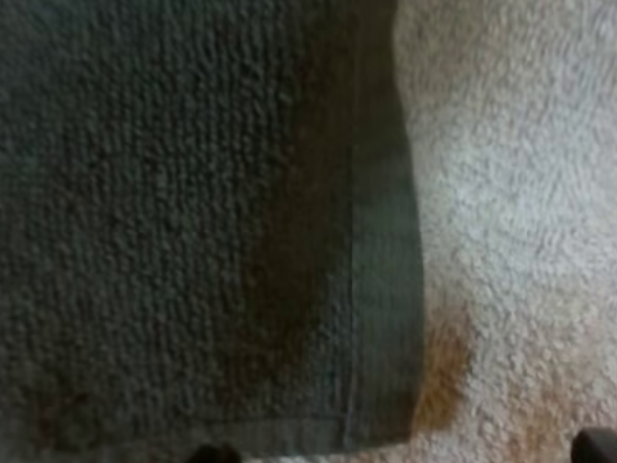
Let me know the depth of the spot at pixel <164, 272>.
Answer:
15.1 cm
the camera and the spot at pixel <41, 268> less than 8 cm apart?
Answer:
nope
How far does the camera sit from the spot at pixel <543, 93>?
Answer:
14.7 cm
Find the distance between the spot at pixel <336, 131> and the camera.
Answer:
14.7 cm
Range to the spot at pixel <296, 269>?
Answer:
15.1 cm
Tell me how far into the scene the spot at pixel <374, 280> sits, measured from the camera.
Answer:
15.3 cm
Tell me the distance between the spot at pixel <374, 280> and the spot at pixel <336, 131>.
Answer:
2.8 cm
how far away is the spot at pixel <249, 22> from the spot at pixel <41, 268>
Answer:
5.6 cm
